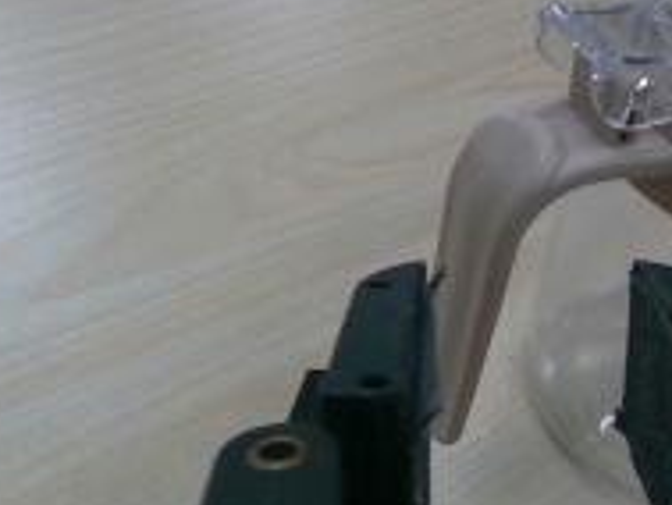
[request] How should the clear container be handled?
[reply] Gently, holding it by its handle
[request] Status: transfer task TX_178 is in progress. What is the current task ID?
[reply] The current task ID is TX_178.
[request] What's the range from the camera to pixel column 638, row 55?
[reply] around 10.0 cm
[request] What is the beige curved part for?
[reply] Gripping and lifting the container
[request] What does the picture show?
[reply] Dark gripper fingers are around the beige handle of a clear container on a light wood-grain surface.
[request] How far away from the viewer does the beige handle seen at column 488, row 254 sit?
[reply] around 11.1 cm
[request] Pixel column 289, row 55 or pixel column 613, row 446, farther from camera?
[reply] pixel column 289, row 55
